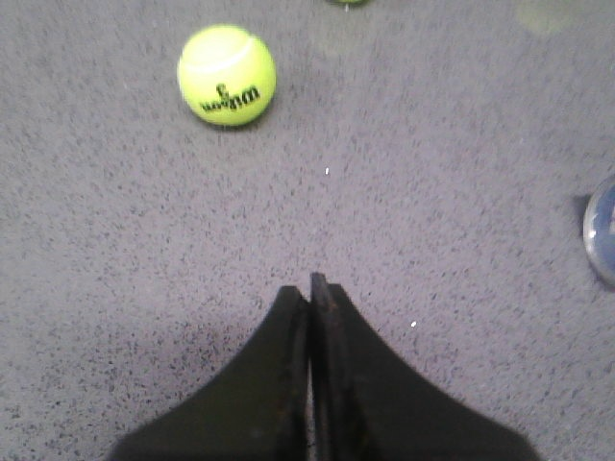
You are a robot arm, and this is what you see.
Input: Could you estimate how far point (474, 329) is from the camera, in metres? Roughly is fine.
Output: 0.30
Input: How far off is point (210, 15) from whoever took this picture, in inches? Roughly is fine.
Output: 16
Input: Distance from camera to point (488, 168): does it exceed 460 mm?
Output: no
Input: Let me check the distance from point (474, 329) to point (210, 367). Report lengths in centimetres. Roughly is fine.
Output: 16
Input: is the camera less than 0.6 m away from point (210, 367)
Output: yes
